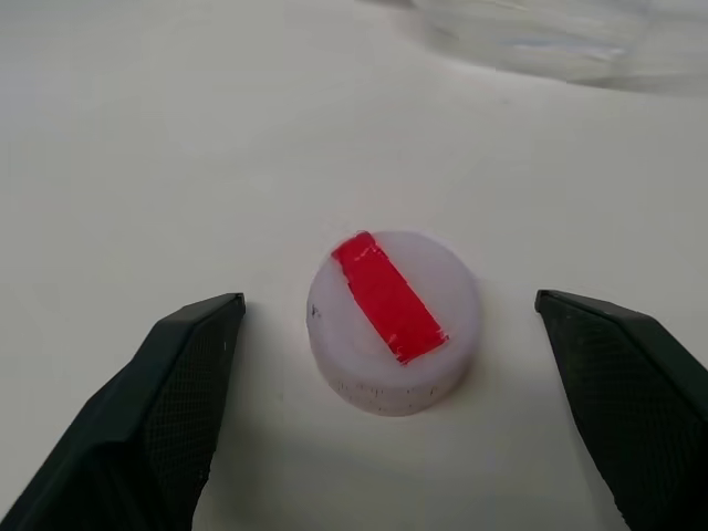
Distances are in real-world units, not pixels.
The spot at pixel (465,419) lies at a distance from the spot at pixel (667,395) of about 3.8 centimetres.
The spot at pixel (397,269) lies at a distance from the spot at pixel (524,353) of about 3.4 centimetres.
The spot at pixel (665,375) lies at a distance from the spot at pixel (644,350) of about 0.5 centimetres.
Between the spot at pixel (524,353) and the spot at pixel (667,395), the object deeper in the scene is the spot at pixel (524,353).
